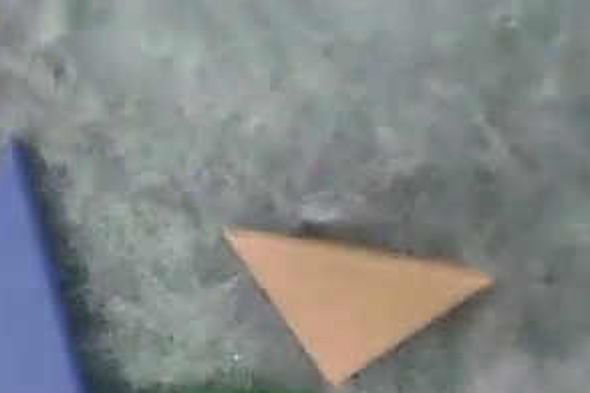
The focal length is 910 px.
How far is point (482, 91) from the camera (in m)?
0.16
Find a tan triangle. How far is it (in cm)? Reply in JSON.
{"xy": [347, 299], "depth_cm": 16.2}
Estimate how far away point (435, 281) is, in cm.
16.0
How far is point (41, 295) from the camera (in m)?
0.16
